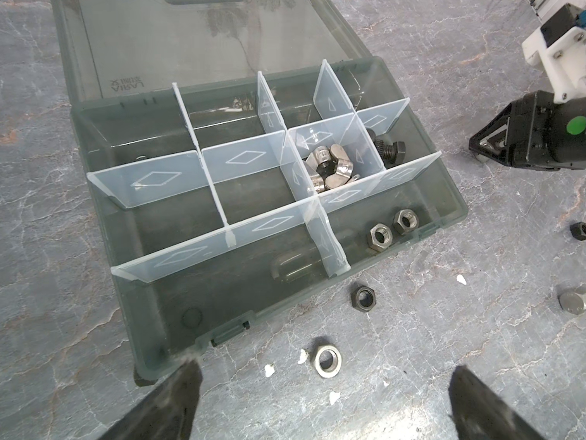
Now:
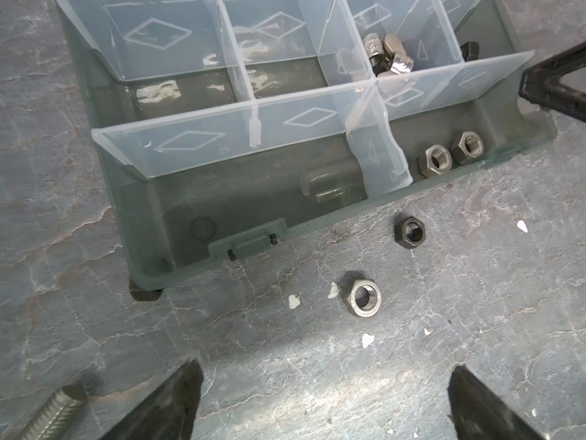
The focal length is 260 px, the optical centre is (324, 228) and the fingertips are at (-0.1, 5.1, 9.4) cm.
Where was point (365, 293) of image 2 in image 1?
[330, 356]
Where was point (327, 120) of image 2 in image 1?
[287, 221]
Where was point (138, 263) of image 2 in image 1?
[142, 357]
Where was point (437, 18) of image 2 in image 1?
[364, 137]
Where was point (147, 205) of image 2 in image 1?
[147, 304]
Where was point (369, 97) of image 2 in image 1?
[314, 206]
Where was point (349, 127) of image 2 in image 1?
[307, 219]
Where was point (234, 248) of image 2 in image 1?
[215, 338]
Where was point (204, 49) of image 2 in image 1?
[191, 180]
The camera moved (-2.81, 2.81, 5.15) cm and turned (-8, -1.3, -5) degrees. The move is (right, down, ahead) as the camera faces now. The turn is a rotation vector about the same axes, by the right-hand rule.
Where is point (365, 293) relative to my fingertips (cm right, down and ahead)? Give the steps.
Same point in image 1: (330, 356)
Lens distortion: small
Without the rotation = (330, 356) rotated by (8, 1.3, 5) degrees = (326, 314)
Disparity in x = 326 - 365 = -39 px
Pixels from centre = 326 - 324 = 2 px
Depth = (focal length · move right - pixels from centre · move ahead) / disparity = (260 · (-2.81) - 2 · 5.15) / (-39) = (-730.6 - 10.3) / (-39) = -740.9 / (-39) = 19.0 cm
Right of the camera ≈ 3.0 cm
Down from the camera ≈ 4.5 cm
Offset = (right, down, depth) - fingertips = (3.0, 4.5, 19.0) - (-0.1, 5.1, 9.4) = (3.1, -0.6, 9.6) cm
Would closing now pinch that exact spot? no
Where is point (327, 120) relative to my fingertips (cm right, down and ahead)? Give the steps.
Same point in image 1: (287, 221)
Lens distortion: small, but non-square pixels can throw off triangulation
Depth by eye ≈ 17.8 cm
Right of the camera ≈ 0.2 cm
Down from the camera ≈ -6.9 cm
Offset = (right, down, depth) - fingertips = (0.2, -6.9, 17.8) - (-0.1, 5.1, 9.4) = (0.3, -12.0, 8.4) cm
Would closing now pinch that exact spot? no
